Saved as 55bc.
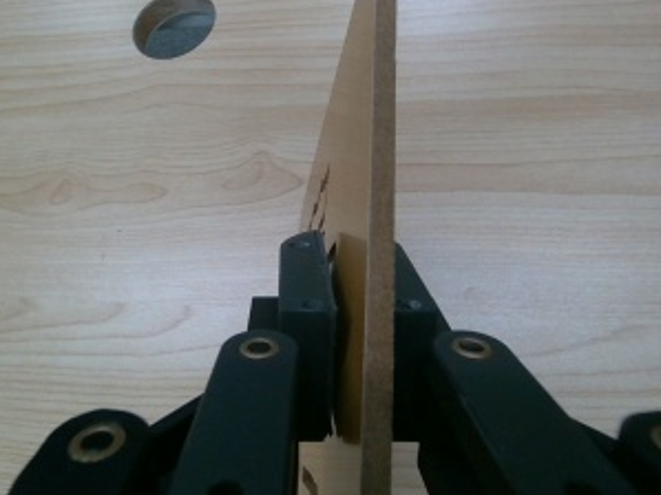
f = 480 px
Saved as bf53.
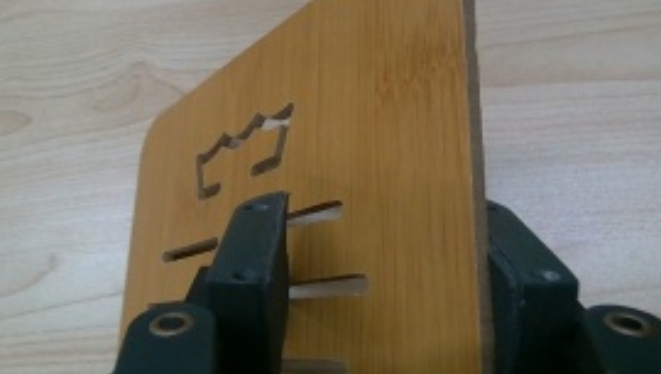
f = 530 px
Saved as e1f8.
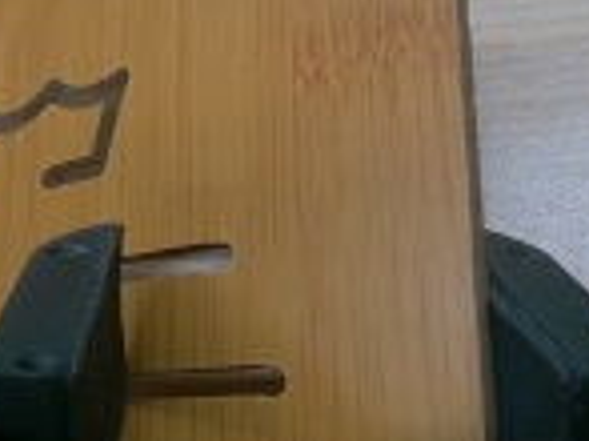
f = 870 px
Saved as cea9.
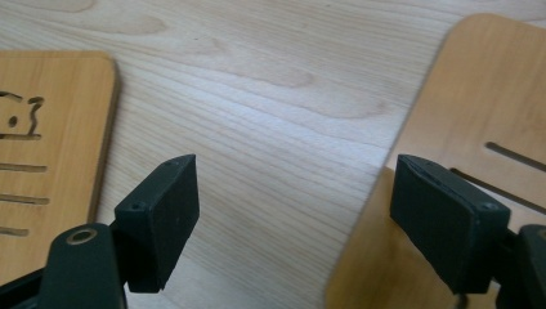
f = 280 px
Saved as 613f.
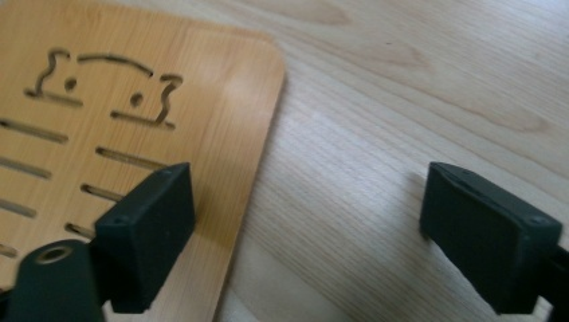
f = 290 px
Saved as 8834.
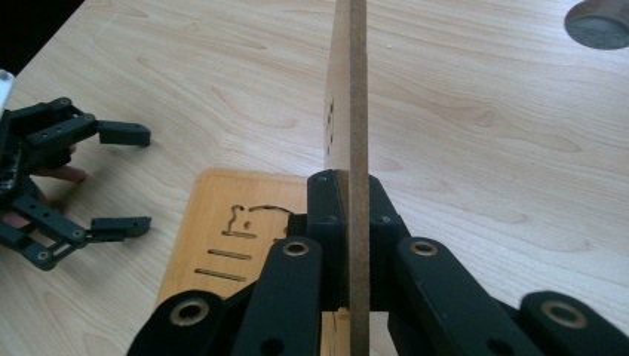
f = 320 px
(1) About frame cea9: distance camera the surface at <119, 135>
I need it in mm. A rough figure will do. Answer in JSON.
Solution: {"estimate_mm": 138}
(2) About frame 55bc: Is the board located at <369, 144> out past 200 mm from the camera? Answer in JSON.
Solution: {"estimate": false}
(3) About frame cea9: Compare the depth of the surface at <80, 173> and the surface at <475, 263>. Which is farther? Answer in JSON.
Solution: {"estimate": "surface at <80, 173>"}
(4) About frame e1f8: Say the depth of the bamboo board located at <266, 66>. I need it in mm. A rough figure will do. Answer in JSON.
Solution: {"estimate_mm": 97}
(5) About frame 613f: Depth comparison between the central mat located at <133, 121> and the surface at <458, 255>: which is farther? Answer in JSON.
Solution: {"estimate": "central mat located at <133, 121>"}
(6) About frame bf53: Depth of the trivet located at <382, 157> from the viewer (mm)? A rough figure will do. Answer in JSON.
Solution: {"estimate_mm": 90}
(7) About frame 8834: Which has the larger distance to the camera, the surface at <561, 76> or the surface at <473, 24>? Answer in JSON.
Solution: {"estimate": "surface at <473, 24>"}
